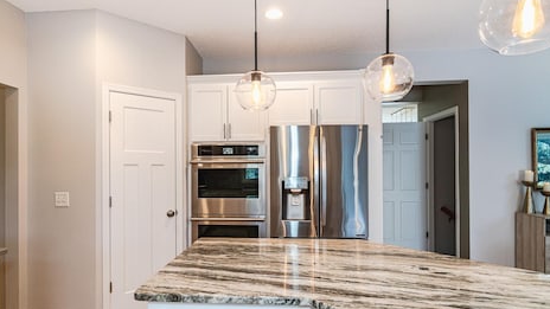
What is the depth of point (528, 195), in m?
3.658
